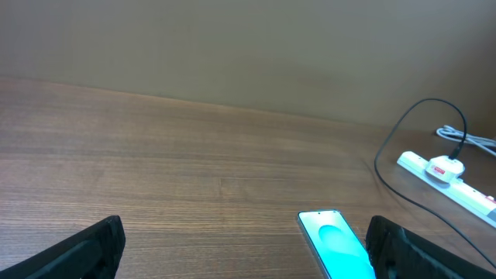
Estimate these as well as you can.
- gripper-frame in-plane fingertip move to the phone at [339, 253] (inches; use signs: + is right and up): [4.4, -7.2]
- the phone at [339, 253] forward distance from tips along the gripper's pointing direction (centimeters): 14.0
